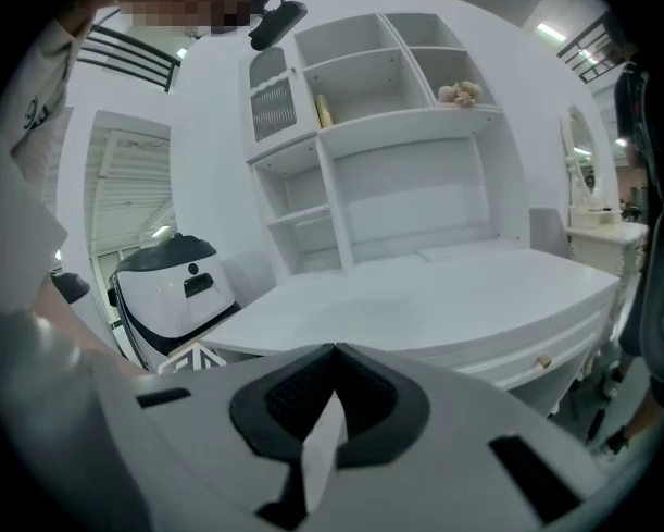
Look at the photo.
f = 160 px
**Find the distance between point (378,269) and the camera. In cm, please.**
around 58.4 cm

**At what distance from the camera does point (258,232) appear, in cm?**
around 88.5 cm

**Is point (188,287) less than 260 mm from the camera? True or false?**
false

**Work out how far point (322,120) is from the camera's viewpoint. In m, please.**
around 0.508 m

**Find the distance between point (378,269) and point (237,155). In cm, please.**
around 101.6 cm

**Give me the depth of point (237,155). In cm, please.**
around 79.3 cm

